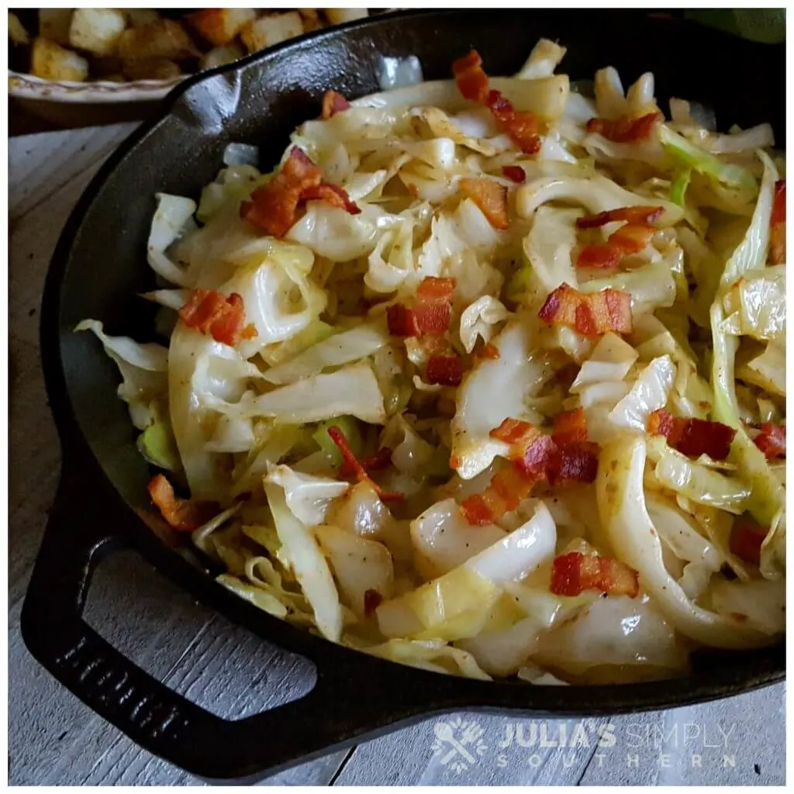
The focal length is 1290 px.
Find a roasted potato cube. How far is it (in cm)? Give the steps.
Position in the image: (157, 42)
Edge pixels: (117, 43), (192, 41)
Span in pixels = sqrt((192 - 117)^2 + (43 - 41)^2) = 75 px
Physical span: about 3.7 cm
Depth = focal length * physical span / span in pixels = 1290 * 3.7 / 75 = 63.6 cm
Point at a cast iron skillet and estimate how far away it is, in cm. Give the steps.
Position in the image: (110, 438)
Edge pixels: (132, 738), (494, 10)
Span in pixels = sqrt((494 - 132)^2 + (738 - 10)^2) = 813 px
Physical span: about 29.6 cm
Depth = focal length * physical span / span in pixels = 1290 * 29.6 / 813 = 47.0 cm
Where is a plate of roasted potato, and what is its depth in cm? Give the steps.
Position in the image: (141, 50)
Edge pixels: (11, 65), (367, 14)
Span in pixels = sqrt((367 - 11)^2 + (65 - 14)^2) = 360 px
Physical span: about 17.5 cm
Depth = focal length * physical span / span in pixels = 1290 * 17.5 / 360 = 62.7 cm
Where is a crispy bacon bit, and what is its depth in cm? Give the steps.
Position in the image: (291, 195)
Edge pixels: (239, 216), (336, 186)
Span in pixels = sqrt((336 - 239)^2 + (216 - 186)^2) = 102 px
Physical span: about 3.9 cm
Depth = focal length * physical span / span in pixels = 1290 * 3.9 / 102 = 49.3 cm
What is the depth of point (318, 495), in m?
0.453
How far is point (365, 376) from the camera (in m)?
0.470
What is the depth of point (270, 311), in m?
0.483
